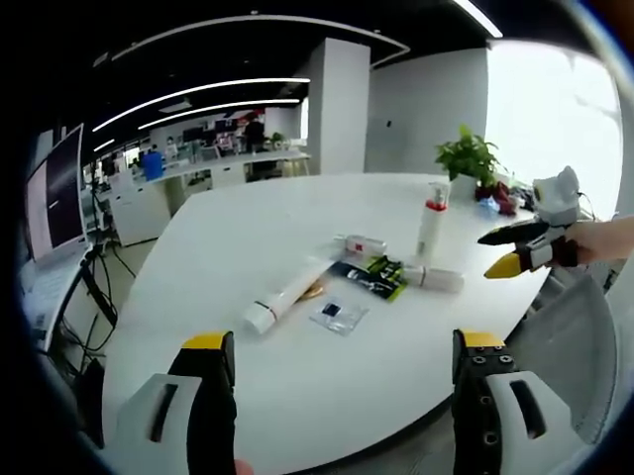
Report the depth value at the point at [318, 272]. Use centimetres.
I'd estimate 35.1 centimetres.
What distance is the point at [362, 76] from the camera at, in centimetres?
The point at [362, 76] sits about 220.8 centimetres away.
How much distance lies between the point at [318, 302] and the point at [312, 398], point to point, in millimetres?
I get 157 millimetres.
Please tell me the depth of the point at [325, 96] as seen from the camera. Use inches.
Around 87.3 inches.
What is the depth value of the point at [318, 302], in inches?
It's roughly 12.6 inches from the lens.
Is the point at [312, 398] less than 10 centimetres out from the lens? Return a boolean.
false
